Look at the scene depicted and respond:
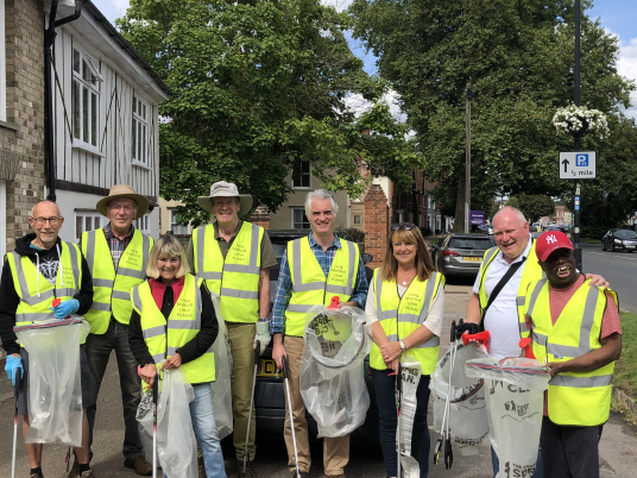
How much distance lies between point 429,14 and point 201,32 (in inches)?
653

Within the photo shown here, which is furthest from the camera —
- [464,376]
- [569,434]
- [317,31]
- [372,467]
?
[317,31]

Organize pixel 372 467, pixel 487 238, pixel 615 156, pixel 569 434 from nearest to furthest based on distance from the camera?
pixel 569 434
pixel 372 467
pixel 487 238
pixel 615 156

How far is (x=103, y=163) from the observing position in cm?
1299

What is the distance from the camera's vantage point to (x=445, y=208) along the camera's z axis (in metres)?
46.1

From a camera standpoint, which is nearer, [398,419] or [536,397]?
[536,397]

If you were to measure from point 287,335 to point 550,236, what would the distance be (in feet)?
6.33

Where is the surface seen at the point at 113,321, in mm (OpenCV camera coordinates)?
(-1448, 584, 5075)

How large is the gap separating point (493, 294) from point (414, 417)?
913mm

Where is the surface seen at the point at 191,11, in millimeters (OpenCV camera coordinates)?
(-4141, -7453, 23500)

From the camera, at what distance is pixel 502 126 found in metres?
31.5

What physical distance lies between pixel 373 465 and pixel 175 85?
18.1 metres

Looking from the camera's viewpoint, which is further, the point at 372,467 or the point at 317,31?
the point at 317,31

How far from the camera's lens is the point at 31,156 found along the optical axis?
948cm

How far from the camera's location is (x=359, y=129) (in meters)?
25.7

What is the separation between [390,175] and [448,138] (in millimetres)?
6850

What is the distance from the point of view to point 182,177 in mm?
20895

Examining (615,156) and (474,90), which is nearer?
(474,90)

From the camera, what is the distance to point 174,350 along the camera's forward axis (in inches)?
171

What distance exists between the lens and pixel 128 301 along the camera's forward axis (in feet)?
16.6

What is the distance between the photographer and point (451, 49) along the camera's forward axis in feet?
111

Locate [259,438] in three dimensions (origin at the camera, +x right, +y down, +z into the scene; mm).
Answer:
(-435, 1475, 5308)

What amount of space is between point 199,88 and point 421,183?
5906 centimetres
